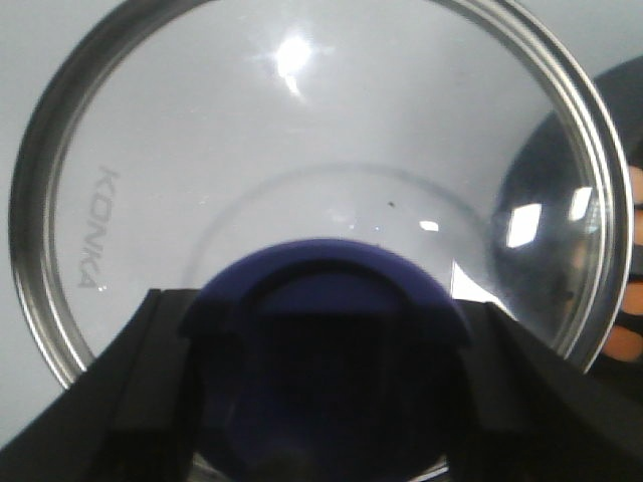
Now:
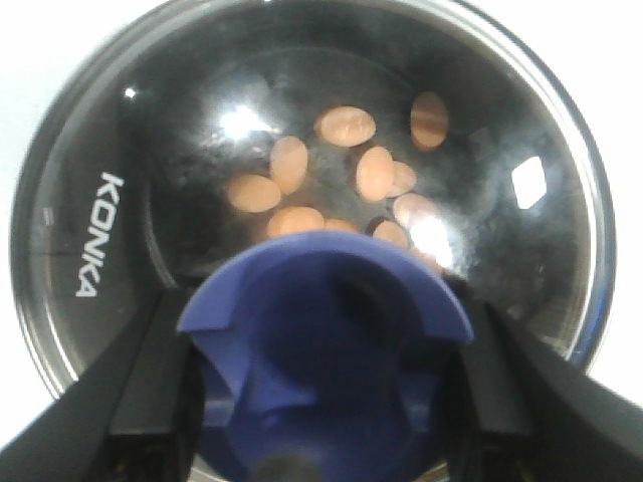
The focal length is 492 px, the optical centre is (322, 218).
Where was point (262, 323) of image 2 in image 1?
moved
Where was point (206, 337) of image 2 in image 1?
moved
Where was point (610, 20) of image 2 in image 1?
out of view
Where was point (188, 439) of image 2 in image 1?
on the gripper
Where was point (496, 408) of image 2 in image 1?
on the gripper
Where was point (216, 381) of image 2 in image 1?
moved
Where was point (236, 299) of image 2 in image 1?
moved
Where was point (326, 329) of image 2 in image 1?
moved
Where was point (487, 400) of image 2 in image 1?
on the gripper
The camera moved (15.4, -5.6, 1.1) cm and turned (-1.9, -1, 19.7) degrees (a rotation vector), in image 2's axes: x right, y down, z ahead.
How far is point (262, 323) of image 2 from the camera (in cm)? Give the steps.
Match in image 1: it moved, so can't triangulate
Depth by eye ~ 9.8 cm
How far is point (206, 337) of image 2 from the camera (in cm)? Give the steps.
Match in image 1: it moved, so can't triangulate
Depth by eye ~ 9.1 cm
